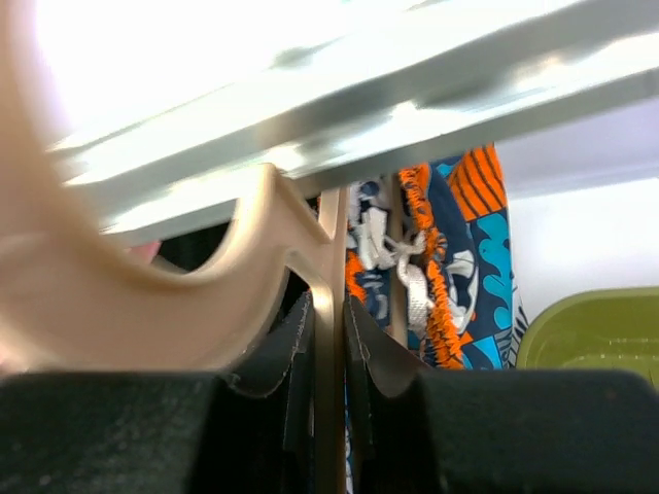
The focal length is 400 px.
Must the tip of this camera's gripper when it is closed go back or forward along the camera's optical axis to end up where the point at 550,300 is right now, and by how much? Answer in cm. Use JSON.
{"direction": "forward", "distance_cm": 37.0}

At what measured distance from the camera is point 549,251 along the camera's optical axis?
1.811 ft

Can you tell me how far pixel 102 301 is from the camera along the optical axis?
7.2 centimetres

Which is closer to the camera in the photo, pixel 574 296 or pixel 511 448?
pixel 511 448

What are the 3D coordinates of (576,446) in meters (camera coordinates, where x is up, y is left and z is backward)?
(-0.015, -0.018, -0.030)

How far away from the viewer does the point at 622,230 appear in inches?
20.75

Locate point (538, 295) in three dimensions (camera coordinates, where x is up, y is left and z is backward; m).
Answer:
(-0.059, -0.269, -0.529)

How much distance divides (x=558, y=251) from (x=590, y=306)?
21.5 cm

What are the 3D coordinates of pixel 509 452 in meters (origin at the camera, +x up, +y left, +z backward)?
(-0.015, -0.013, -0.030)

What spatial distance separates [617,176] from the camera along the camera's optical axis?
1.860 feet

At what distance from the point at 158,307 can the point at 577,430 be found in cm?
7.3

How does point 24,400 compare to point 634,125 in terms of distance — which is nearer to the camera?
point 24,400

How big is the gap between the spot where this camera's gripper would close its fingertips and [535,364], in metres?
0.316

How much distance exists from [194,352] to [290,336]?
0.95 inches

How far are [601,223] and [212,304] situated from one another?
0.599 meters

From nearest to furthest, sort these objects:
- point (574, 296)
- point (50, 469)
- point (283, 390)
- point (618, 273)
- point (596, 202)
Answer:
point (50, 469)
point (283, 390)
point (574, 296)
point (618, 273)
point (596, 202)

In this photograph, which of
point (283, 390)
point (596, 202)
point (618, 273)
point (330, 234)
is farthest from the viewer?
point (596, 202)

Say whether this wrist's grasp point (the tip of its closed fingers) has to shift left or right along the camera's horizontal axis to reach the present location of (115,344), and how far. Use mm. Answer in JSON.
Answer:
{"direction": "left", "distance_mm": 37}

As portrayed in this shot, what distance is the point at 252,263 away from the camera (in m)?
0.103

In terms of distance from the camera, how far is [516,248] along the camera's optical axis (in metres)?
0.573

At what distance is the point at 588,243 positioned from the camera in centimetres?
53.6

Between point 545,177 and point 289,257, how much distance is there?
0.599m

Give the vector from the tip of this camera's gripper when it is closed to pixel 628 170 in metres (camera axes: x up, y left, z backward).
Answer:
(0.134, -0.419, -0.415)

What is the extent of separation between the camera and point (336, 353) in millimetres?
121

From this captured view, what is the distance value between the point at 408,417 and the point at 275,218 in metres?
0.079

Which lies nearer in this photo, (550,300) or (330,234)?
(330,234)

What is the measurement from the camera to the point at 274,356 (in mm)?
88
